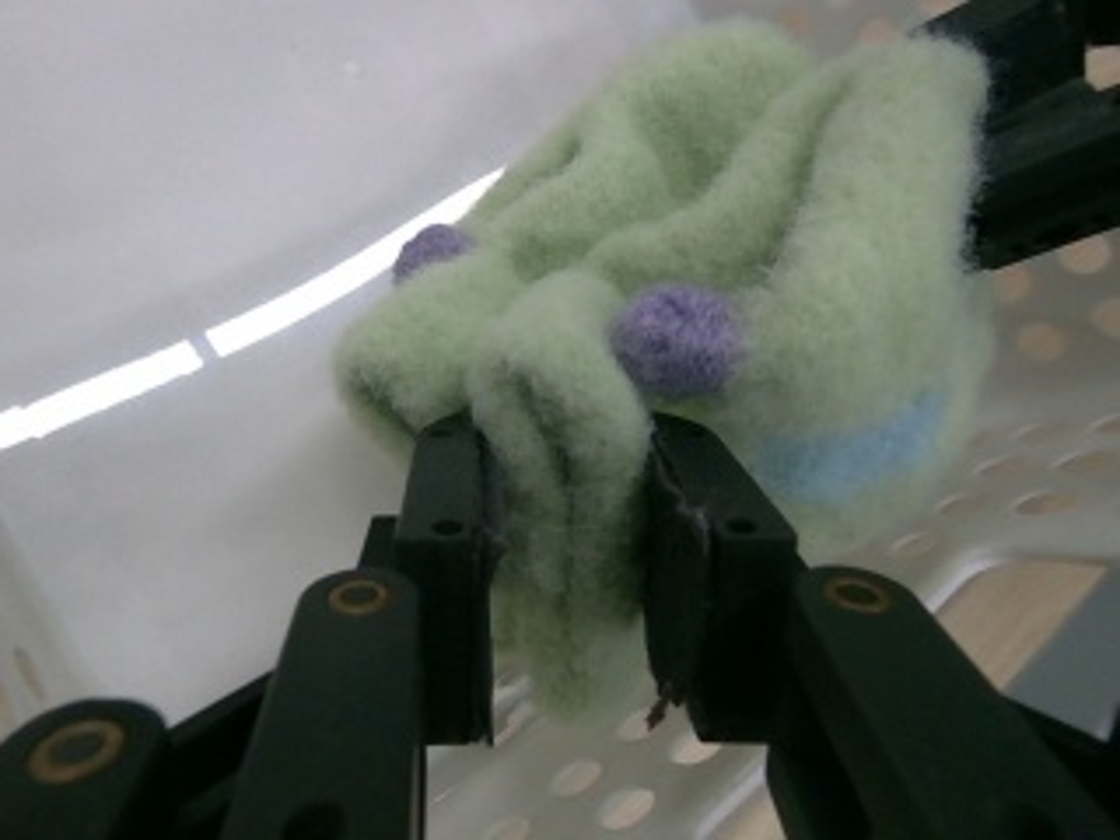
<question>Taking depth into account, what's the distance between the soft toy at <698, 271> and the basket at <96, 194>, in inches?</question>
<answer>4.3 in</answer>
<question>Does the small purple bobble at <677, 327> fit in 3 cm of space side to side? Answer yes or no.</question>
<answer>yes</answer>
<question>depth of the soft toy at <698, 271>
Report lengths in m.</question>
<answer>0.091 m</answer>
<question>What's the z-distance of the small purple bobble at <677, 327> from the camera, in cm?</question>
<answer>8.8 cm</answer>
